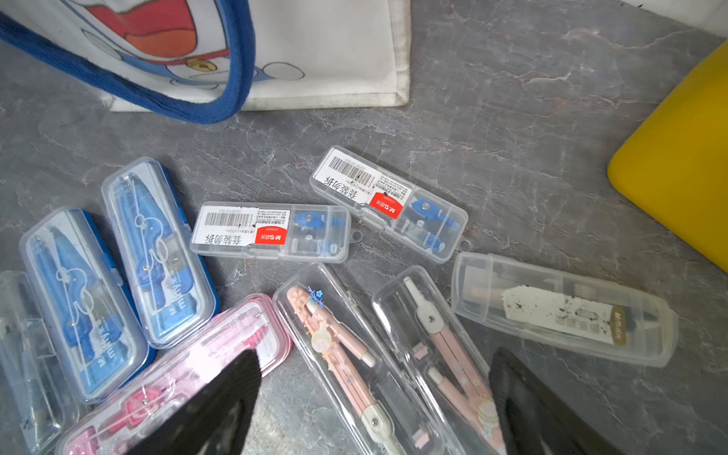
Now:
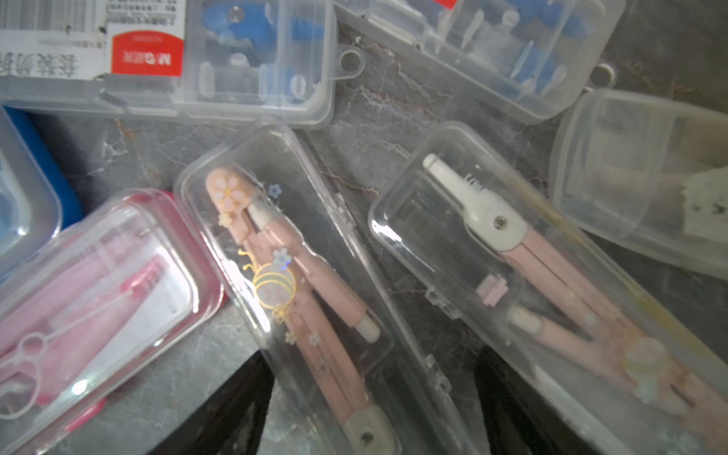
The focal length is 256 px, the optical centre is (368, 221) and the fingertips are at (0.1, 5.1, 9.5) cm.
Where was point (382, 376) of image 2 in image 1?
[378, 386]
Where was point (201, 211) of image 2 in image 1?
[284, 305]
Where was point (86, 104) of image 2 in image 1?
[239, 255]
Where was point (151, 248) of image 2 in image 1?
[260, 323]
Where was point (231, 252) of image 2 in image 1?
[300, 326]
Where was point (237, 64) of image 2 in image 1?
[308, 239]
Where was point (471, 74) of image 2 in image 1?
[406, 243]
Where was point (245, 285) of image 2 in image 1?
[305, 341]
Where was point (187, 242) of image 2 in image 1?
[276, 320]
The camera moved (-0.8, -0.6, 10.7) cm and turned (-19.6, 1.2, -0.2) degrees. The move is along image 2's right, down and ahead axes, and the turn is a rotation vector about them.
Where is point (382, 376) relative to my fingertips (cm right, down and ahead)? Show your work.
Match in image 1: (378, 386)
Lens distortion: small, but non-square pixels can throw off triangulation
Depth: about 9.5 cm
Right of the camera: about 0.5 cm
Down from the camera: about 5.4 cm
Offset = (right, down, depth) - fingertips = (0.5, 5.4, 9.5) - (0.1, 5.1, 9.5) = (0.4, 0.3, 0.0) cm
Would the fingertips close on that exact spot? yes
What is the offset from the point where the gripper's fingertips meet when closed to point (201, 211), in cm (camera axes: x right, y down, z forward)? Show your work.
Match in image 1: (284, 305)
Lens distortion: small
With the camera's turn undone = (284, 305) rotated by (19.6, -1.2, 0.2) degrees = (282, 215)
Parallax in x = 282 - 201 = 81 px
Pixels from centre = 282 - 368 = -86 px
Depth = (focal length * move right - pixels from centre * move ahead) / parallax = (256 * (-0.8) - (-86) * 10.7) / 81 = (-204.8 - (-920.2)) / 81 = 715.4 / 81 = 8.8 cm
Right of the camera = (x - centre x) * depth / focal length = (201 - 368) * 8.8 / 256 = -5.7 cm
Down from the camera = (y - centre y) * depth / focal length = (211 - 221) * 8.8 / 256 = -0.3 cm
Offset = (right, down, depth) - fingertips = (-5.7, -0.3, 8.8) - (0.1, 5.1, 9.5) = (-5.8, -5.4, -0.7) cm
Would the fingertips close on that exact spot? no
